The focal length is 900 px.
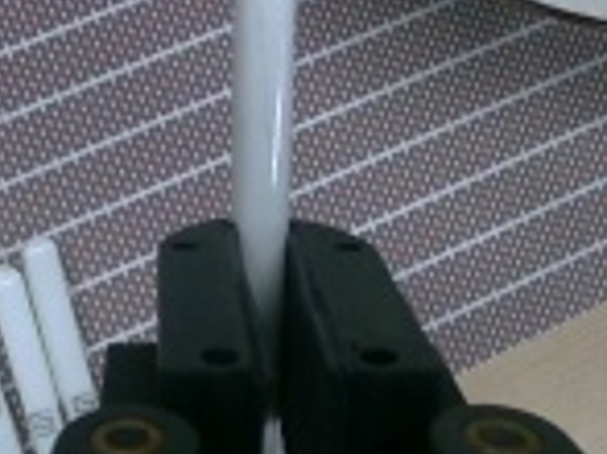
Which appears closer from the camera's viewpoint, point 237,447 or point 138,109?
point 237,447

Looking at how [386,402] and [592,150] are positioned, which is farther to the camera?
[592,150]

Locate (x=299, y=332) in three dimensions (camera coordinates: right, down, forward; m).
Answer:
(-0.001, 0.011, 0.091)

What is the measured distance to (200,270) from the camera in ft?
0.311

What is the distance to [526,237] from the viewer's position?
20.8 centimetres

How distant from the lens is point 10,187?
178 mm

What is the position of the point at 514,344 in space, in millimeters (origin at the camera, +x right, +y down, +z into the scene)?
(46, 26, 206)

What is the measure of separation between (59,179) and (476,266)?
93 mm

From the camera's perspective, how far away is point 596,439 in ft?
0.689

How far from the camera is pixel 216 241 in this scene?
0.340 feet

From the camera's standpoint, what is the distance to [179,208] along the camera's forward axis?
0.188m

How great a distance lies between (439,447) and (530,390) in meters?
0.140

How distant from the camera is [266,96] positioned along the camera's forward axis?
0.307 ft

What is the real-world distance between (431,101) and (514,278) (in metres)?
0.044

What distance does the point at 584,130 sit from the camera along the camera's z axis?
212mm

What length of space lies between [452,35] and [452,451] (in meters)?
0.148

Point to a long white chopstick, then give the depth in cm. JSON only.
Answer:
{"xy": [266, 35], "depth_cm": 9.1}

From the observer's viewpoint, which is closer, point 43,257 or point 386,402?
point 386,402
